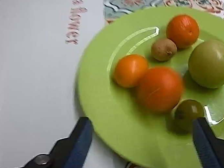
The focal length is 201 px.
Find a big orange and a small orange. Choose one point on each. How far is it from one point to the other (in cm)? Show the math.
Big orange: at (160, 88), depth ≈ 17.5 cm
Small orange: at (131, 70), depth ≈ 19.1 cm
Gap across the image ≈ 3.1 cm
Depth gap = 19.1 - 17.5 = 1.6 cm
Straight-line distance = √(gap across the image² + depth gap²) = √(3.1² + 1.6²) = 3.5 cm
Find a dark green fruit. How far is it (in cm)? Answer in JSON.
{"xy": [188, 114], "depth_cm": 16.3}
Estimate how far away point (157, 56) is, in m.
0.219
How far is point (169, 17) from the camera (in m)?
0.264
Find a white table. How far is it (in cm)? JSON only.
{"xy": [14, 57], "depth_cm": 24.6}
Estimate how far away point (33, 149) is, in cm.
16.8
